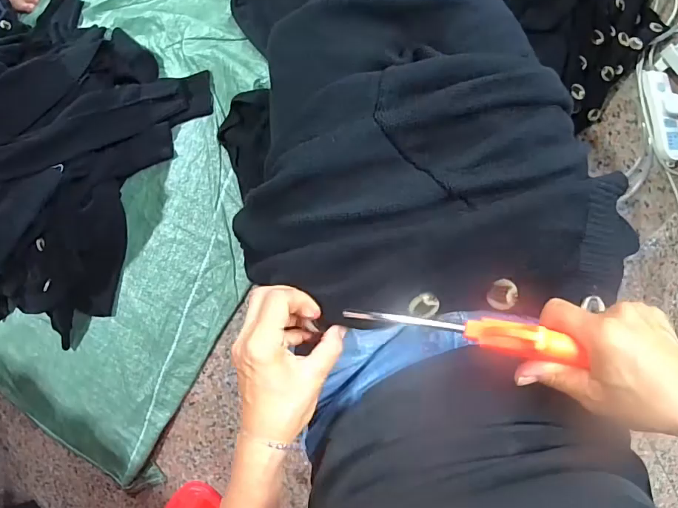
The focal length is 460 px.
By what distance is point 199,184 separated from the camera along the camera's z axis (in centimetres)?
79.5

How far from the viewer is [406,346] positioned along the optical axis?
0.371m

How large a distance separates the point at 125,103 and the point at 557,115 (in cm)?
68.7

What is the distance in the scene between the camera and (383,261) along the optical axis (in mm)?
356

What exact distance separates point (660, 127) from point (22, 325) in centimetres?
136.5

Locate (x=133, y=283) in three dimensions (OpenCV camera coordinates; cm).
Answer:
(-39.7, 4.8, 82.1)

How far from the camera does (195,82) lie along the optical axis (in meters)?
0.758

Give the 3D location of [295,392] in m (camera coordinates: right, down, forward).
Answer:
(-0.034, 0.106, 0.338)

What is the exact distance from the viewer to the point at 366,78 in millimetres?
330

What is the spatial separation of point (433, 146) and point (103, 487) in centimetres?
102.7

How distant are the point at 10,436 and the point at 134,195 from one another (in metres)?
0.749

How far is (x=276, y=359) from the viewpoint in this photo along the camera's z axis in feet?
1.100

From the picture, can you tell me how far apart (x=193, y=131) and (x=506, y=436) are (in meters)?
0.724

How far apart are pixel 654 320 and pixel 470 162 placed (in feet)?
0.569

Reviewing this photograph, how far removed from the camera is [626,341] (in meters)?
0.226

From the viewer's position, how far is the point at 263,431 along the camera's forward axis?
32.8 cm

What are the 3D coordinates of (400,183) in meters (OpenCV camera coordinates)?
(0.046, -0.054, 0.340)

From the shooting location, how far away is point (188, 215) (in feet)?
2.622
